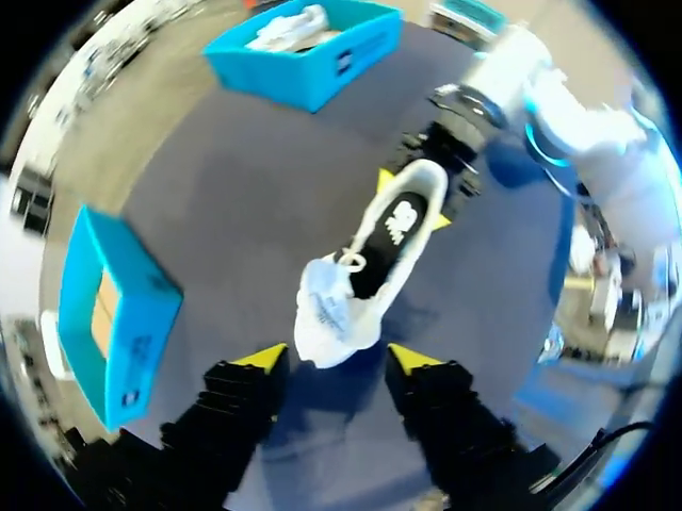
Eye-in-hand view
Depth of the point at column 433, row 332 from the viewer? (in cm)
The camera is 31.2 cm from the point at column 433, row 332.
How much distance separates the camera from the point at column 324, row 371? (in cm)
30.9 cm or so.
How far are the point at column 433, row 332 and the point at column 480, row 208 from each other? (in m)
They're about 0.229 m apart.
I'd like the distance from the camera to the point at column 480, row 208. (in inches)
13.1 in.
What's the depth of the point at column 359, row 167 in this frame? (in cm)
Roughly 34.6 cm from the viewpoint.
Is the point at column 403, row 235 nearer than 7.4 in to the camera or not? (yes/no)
No.
